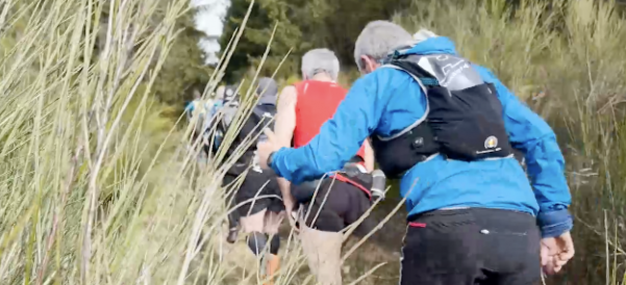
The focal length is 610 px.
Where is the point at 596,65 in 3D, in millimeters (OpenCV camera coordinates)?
(2054, -563, 4540)

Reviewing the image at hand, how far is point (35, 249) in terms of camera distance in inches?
27.9

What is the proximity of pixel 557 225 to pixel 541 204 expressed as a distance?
8 cm

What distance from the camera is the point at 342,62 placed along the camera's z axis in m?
13.1

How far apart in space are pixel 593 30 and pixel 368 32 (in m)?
3.30

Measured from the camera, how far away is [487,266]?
1778 millimetres

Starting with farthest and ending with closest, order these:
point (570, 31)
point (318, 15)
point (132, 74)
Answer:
point (318, 15) > point (570, 31) > point (132, 74)

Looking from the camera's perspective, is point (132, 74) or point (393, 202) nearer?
point (132, 74)

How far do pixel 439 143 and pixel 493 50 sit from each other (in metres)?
3.62

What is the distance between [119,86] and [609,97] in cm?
407

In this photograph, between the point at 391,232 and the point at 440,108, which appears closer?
the point at 440,108

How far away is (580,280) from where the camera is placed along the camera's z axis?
399 centimetres

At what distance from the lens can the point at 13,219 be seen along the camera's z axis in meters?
0.77

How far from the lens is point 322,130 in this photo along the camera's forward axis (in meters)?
1.81

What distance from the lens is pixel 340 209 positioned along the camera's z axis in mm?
3079

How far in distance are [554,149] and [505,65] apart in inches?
120

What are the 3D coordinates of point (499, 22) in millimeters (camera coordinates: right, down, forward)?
(1602, -1035, 5351)

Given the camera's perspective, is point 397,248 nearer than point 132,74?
No

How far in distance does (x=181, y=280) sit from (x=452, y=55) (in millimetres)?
1409

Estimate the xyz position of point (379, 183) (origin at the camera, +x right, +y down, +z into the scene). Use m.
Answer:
(0.32, 0.20, 3.01)

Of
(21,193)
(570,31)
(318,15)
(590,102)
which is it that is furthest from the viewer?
(318,15)

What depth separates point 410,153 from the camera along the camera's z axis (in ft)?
6.00

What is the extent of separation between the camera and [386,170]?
1.90 meters
